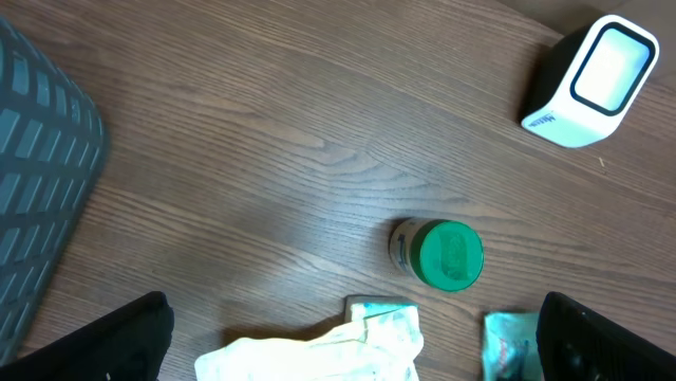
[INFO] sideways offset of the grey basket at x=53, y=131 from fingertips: 187 millimeters to the left
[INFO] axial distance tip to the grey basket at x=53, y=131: 146 millimeters
